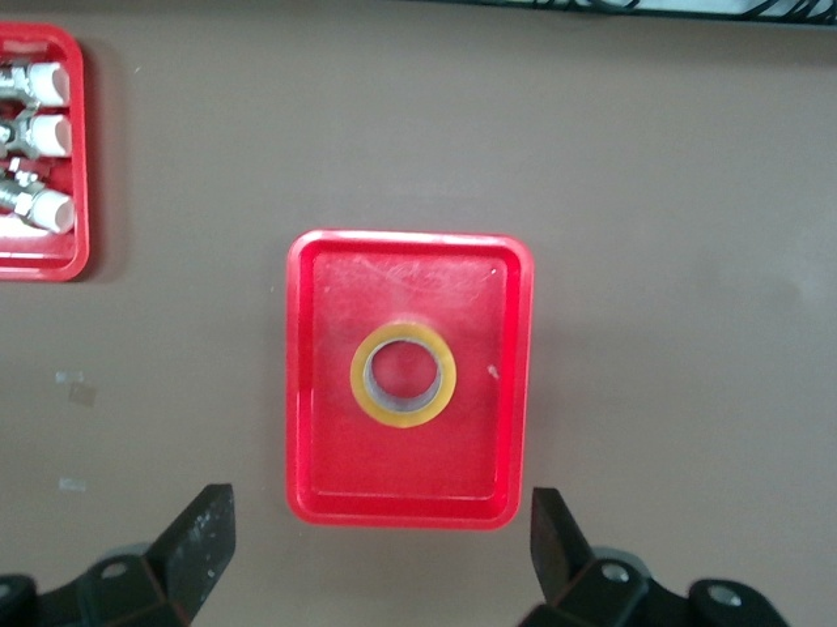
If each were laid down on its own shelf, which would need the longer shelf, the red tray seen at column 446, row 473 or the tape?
the red tray

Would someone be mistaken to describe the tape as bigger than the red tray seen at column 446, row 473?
yes

